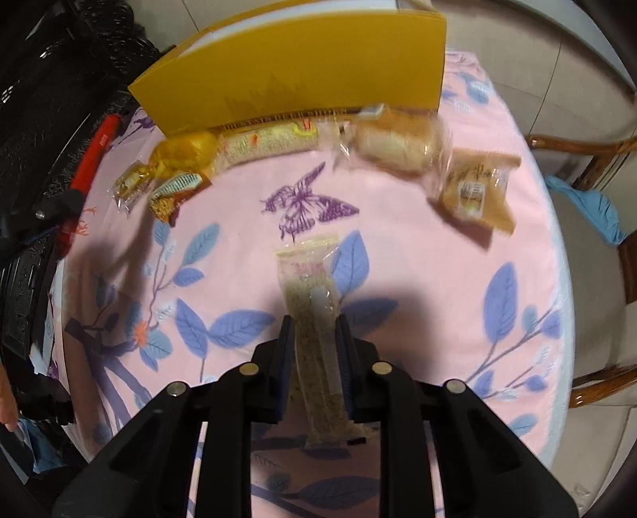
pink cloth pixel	[417, 256]
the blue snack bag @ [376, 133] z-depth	No blue snack bag in view
